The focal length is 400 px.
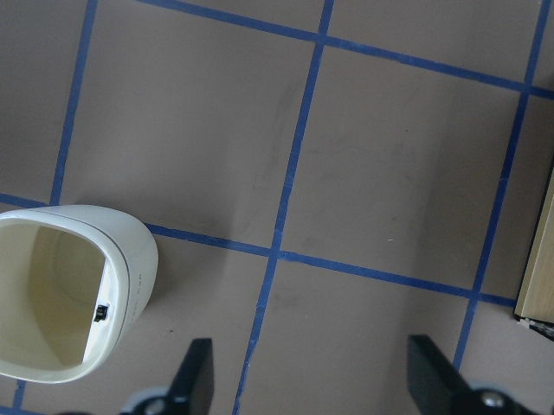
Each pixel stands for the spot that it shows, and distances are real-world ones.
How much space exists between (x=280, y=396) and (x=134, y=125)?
34.3cm

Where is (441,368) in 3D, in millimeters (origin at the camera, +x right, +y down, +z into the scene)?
(49, 51, 124)

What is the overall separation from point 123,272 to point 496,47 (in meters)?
0.440

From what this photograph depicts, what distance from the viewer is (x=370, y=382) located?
0.461 meters

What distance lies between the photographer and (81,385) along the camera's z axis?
44.9 centimetres

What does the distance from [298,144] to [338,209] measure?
8.4 centimetres

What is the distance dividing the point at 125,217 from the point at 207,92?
156mm

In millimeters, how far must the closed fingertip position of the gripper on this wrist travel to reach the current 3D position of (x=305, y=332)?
306

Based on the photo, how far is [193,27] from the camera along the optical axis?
1.376ft

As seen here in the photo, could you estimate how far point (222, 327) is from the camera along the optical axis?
449 millimetres

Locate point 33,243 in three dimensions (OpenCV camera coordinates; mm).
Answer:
(-250, 39, 401)

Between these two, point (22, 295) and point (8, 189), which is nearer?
point (22, 295)

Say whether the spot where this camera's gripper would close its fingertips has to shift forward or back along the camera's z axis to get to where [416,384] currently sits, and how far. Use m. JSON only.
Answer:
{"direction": "back", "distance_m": 0.019}

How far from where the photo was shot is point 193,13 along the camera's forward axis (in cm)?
41.9

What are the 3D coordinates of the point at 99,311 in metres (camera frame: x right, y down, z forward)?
(-0.142, 0.083, 0.309)

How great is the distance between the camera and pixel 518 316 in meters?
0.449

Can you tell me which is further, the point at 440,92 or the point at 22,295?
the point at 440,92

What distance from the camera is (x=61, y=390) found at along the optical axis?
0.449 metres

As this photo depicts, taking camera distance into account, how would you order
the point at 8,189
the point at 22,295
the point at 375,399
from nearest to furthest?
the point at 22,295 → the point at 8,189 → the point at 375,399

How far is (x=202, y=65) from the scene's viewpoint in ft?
1.388

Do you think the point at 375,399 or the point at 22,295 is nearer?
the point at 22,295

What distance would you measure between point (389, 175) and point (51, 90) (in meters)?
0.372

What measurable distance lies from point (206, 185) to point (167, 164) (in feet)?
0.154

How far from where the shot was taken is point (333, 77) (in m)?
0.430

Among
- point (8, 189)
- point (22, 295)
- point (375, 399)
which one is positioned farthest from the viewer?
point (375, 399)

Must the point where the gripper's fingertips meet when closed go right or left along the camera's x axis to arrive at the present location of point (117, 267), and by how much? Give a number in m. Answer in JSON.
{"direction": "left", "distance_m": 0.138}

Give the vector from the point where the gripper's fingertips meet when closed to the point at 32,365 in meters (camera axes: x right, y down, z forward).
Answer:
(-0.212, 0.069, 0.160)
